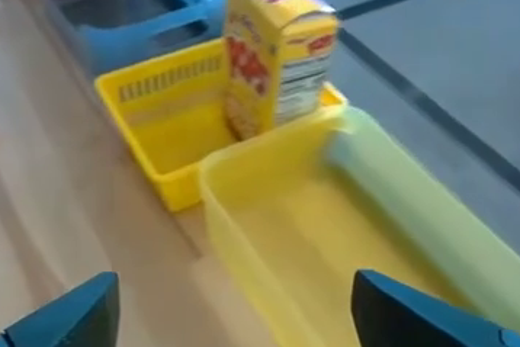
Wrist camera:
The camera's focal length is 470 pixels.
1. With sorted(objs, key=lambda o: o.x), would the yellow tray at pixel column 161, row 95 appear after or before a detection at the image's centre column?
Before.
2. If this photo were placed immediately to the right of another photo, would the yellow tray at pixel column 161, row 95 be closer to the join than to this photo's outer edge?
Yes.
